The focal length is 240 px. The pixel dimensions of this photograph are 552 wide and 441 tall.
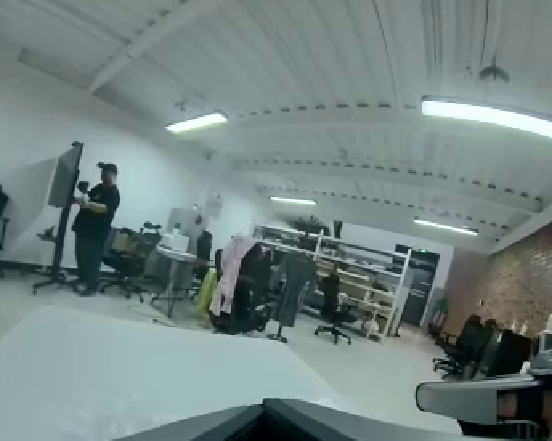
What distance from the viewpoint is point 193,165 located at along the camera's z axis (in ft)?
14.807

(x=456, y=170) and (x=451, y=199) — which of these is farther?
(x=451, y=199)

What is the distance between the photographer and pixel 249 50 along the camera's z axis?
2.156 meters

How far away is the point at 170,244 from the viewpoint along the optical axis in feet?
10.980

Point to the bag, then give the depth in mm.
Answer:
(111, 419), 228 mm

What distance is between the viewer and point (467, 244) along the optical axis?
4.151 meters

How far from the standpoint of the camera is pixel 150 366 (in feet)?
1.341

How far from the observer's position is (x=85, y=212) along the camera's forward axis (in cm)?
234.5

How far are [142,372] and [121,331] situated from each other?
0.192 metres

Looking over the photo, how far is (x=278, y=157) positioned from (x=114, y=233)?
3.005 meters

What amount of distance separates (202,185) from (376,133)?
10.568 feet

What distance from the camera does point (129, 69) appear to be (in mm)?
2609

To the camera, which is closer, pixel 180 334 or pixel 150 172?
pixel 180 334

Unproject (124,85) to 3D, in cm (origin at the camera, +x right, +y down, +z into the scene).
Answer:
(-202.8, -199.0, 294.2)

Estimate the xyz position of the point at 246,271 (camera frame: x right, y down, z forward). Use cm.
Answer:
(-23.3, 40.3, 187.0)

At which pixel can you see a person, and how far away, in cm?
[100,226], 239.6 cm

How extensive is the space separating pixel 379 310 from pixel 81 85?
611.6cm

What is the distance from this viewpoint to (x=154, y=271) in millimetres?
3965
